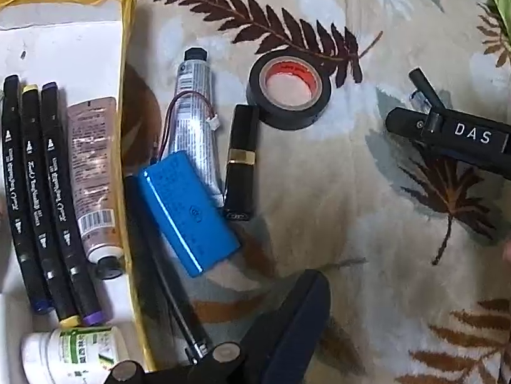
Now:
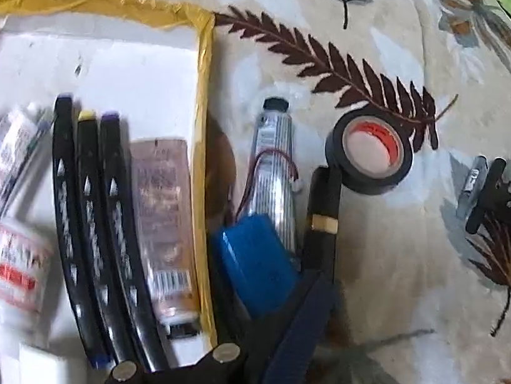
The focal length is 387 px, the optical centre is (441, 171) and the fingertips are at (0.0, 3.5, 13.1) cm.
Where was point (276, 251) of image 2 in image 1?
[196, 186]
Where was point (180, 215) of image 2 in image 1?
[108, 162]
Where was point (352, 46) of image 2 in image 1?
out of view
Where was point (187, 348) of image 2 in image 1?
[117, 286]
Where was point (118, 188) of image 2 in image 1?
[55, 145]
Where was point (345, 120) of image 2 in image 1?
[263, 62]
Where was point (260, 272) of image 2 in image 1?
[181, 207]
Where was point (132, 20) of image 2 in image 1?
[67, 2]
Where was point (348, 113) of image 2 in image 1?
[266, 55]
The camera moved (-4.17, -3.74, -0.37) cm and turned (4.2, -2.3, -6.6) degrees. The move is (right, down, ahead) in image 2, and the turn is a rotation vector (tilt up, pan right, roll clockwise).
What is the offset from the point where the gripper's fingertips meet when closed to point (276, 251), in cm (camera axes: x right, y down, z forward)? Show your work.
In image 1: (196, 186)
Lens distortion: too large to triangulate
Estimated depth ≈ 19.1 cm
Right of the camera ≈ -8.9 cm
Down from the camera ≈ 4.3 cm
Offset = (right, down, depth) - fingertips = (-8.9, 4.3, 19.1) - (0.0, 3.5, 13.1) = (-8.9, 0.8, 6.0) cm
Between the fingers? no
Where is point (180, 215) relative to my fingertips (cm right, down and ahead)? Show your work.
In image 1: (108, 162)
Lens distortion: too large to triangulate
Estimated depth ≈ 16.7 cm
Right of the camera ≈ -13.6 cm
Down from the camera ≈ 2.3 cm
Offset = (right, down, depth) - fingertips = (-13.6, 2.3, 16.7) - (0.0, 3.5, 13.1) = (-13.6, -1.2, 3.6) cm
Between the fingers? no
